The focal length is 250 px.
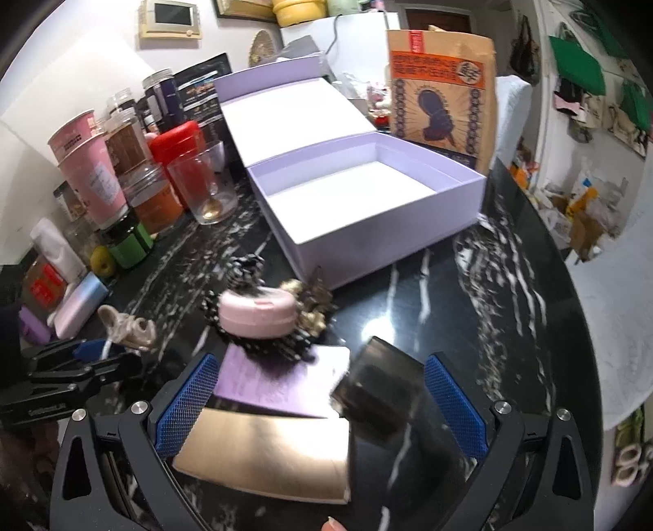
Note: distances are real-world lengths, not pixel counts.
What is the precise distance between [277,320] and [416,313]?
112 millimetres

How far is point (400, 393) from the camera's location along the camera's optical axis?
11.7 centimetres

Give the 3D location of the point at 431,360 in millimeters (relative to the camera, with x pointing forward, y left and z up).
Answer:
(102, -50, -37)

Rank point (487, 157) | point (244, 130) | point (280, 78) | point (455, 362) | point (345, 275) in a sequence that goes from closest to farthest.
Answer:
point (455, 362) < point (345, 275) < point (487, 157) < point (244, 130) < point (280, 78)

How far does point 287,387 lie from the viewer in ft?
0.488

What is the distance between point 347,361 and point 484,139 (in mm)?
324

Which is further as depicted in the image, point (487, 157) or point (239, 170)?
point (239, 170)

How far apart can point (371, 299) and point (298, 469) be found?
5.67 inches

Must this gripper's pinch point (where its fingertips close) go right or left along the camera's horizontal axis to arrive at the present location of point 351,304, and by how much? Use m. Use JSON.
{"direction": "right", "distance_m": 0.024}

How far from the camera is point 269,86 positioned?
0.396m

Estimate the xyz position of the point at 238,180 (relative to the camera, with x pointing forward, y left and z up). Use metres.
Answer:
(0.452, 0.165, 0.195)

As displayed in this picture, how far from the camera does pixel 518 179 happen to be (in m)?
1.306

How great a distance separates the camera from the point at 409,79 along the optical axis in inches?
10.16

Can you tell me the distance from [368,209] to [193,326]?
235mm

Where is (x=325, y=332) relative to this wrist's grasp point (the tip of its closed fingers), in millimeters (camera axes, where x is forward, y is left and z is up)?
(62, -2, -5)

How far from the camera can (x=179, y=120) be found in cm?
31.5

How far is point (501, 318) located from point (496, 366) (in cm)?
4.5

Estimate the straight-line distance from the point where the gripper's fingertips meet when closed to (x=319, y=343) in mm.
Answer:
58

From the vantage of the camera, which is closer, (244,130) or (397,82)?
(397,82)

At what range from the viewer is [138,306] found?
253 millimetres

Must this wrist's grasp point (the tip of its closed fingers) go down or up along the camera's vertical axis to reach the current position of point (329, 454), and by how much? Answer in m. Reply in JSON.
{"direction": "down", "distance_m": 0.045}

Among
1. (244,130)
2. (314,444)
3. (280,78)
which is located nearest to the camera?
(314,444)

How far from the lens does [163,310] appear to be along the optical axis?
0.239 metres

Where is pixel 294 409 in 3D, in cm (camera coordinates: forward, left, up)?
(13.7, 1.6, -7.9)

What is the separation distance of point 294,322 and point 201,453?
98 mm

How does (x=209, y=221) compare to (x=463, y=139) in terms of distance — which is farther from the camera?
(x=209, y=221)

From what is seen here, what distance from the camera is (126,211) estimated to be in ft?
0.930
